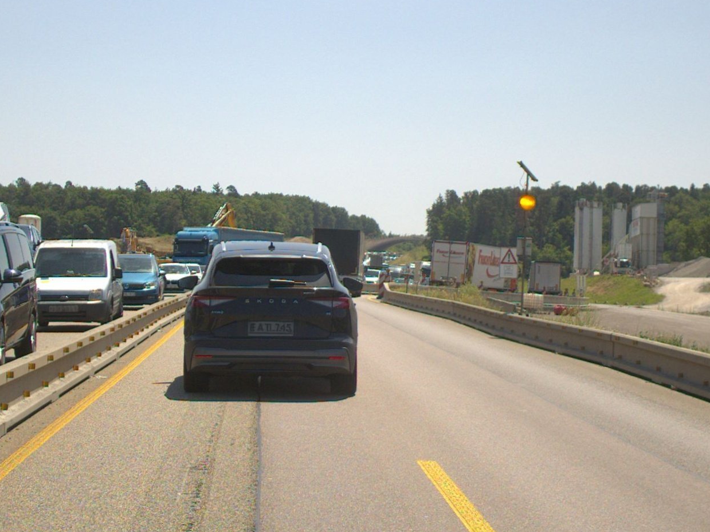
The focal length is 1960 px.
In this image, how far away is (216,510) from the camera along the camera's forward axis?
11297 millimetres

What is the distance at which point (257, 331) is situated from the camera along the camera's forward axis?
62.2 ft

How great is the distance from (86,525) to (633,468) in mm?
5172

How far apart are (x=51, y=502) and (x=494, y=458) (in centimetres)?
425

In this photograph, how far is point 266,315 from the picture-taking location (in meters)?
19.1

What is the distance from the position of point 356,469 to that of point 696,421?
6673 millimetres

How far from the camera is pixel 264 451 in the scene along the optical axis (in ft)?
48.0

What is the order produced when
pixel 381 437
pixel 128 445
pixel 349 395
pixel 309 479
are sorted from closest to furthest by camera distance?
1. pixel 309 479
2. pixel 128 445
3. pixel 381 437
4. pixel 349 395

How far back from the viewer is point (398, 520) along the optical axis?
11221mm

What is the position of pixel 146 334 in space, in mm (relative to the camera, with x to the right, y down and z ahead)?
(-3260, 1075, 30659)

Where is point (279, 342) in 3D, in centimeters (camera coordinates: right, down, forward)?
(-73, 74, 1911)

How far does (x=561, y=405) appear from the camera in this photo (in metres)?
20.7

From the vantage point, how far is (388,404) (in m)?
19.7

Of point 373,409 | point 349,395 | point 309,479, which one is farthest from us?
point 349,395

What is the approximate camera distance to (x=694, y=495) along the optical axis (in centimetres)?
1287

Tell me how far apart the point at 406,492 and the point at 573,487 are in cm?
129

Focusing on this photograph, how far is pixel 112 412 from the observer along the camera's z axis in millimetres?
18182

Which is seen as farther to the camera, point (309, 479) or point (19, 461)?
point (19, 461)

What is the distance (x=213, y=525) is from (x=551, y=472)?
3880 millimetres

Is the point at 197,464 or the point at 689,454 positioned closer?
the point at 197,464

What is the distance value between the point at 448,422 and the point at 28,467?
5.31 metres

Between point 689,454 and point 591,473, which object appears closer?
point 591,473

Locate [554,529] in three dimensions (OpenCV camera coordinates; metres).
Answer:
(1.10, 1.45, 10.93)
